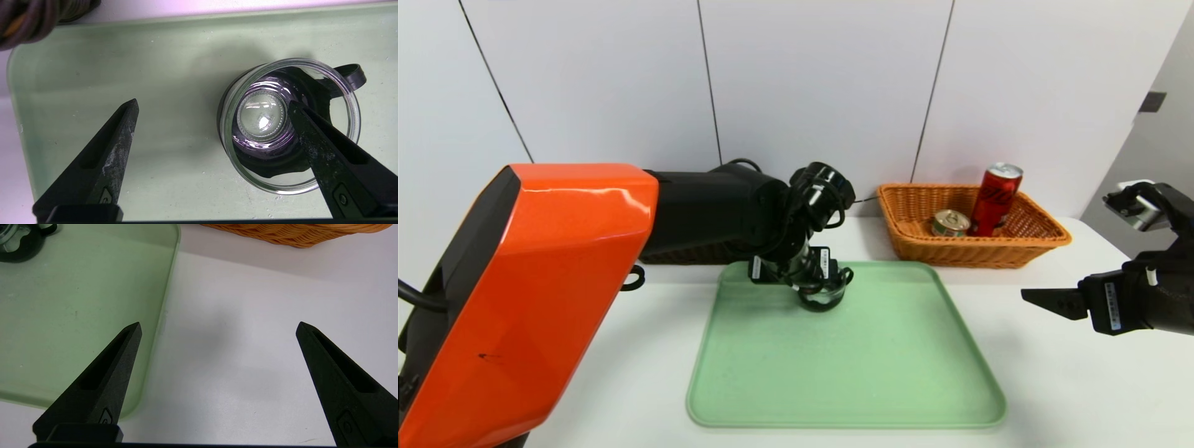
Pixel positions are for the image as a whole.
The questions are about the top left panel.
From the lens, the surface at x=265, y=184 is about 4.5 inches away.
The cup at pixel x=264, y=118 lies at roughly 6.2 inches from the camera.
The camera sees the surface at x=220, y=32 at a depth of 5.8 inches.
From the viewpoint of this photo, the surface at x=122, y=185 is 6.2 inches away.
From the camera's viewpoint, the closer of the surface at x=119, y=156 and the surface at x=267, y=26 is the surface at x=119, y=156.
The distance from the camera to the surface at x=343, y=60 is 6.2 inches.
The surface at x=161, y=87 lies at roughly 5.9 inches from the camera.
